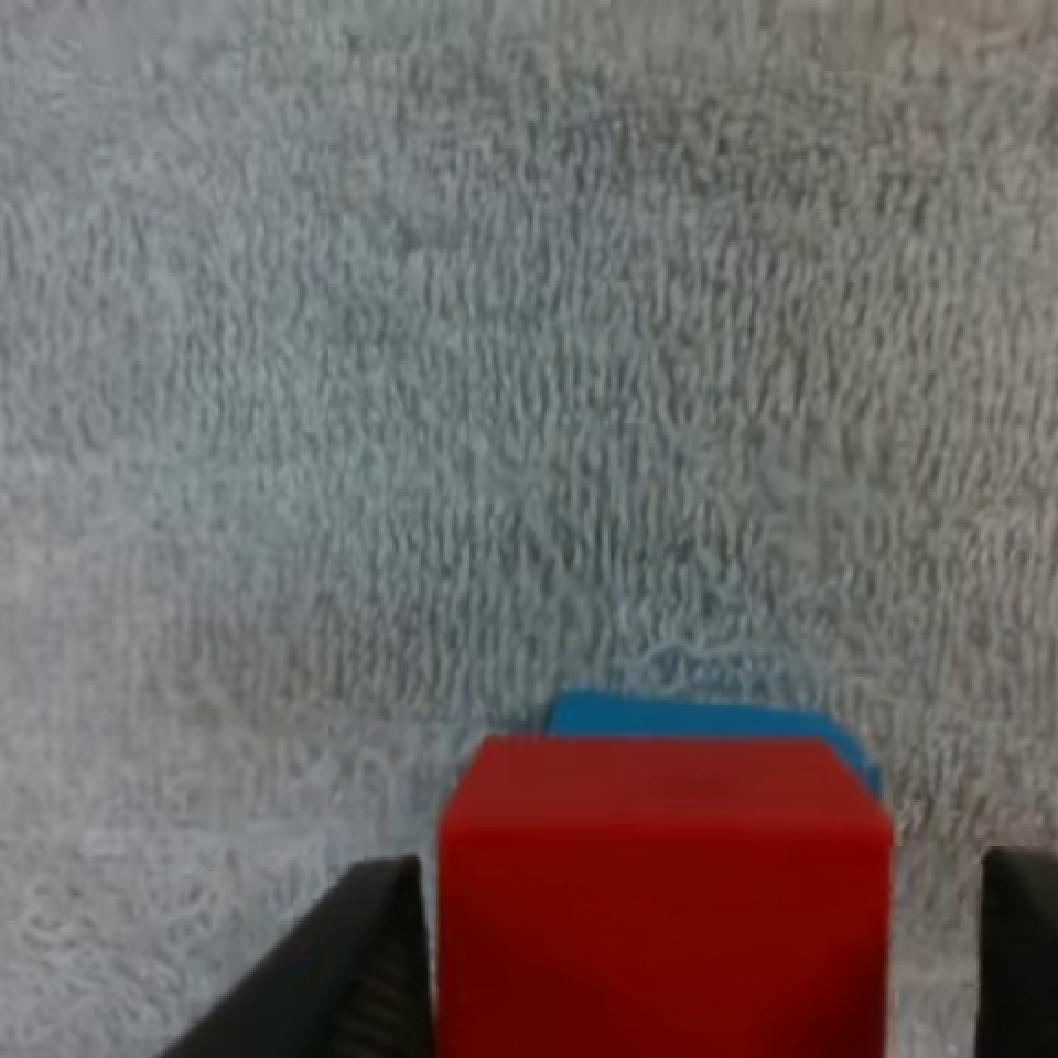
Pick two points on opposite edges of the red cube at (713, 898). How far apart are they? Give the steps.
True size ≈ 3.4 cm
Edges: (440, 896), (890, 900)
Size in the image = √((890 - 440)² + (900 - 896)²) = 450 px
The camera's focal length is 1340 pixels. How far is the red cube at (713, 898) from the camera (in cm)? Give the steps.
Distance = focal length × true size / size in the image = 1340 × 3.4 / 450 = 10.1 cm
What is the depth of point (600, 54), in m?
0.177
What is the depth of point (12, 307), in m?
0.180
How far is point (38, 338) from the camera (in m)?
0.181
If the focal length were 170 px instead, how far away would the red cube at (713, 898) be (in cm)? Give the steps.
Distance = focal length × true size / size in the image = 170 × 3.4 / 450 = 1.3 cm
